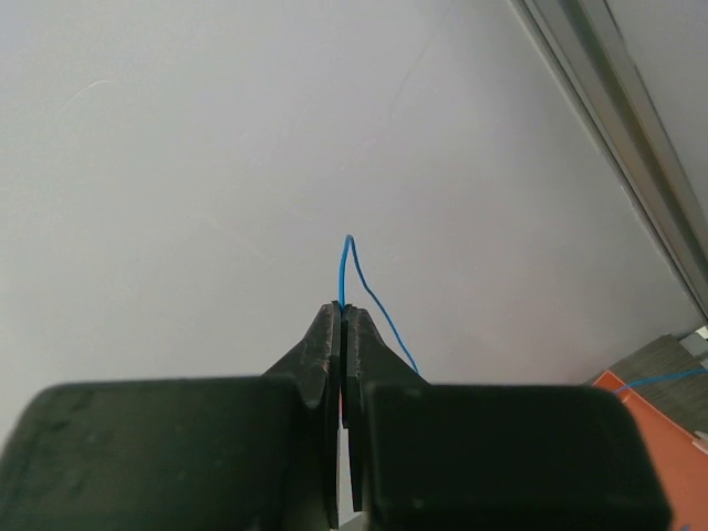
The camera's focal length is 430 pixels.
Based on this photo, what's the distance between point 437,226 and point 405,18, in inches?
~5.8 inches
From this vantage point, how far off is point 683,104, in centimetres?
Close to 23.4 centimetres.
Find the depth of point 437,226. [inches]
About 13.3 inches from the camera.
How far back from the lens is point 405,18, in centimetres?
It's roughly 24.6 centimetres from the lens.
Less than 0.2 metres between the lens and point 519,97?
No
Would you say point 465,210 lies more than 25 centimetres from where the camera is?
Yes
